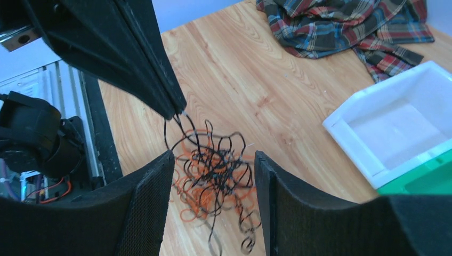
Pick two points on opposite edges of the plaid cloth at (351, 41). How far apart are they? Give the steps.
Physical size ≈ 31.3 cm
Edges: (278, 41), (433, 41)
Size in the image = 433 − 278 = 155 px
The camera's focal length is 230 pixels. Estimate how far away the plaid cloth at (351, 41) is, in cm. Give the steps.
Depth = focal length × physical size / size in the image = 230 × 31.3 / 155 = 46.4 cm
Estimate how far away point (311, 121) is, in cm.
40.4
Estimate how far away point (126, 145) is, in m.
0.417
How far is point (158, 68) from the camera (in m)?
0.126
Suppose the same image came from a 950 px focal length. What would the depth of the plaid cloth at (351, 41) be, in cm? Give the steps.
Depth = focal length × physical size / size in the image = 950 × 31.3 / 155 = 191.8 cm
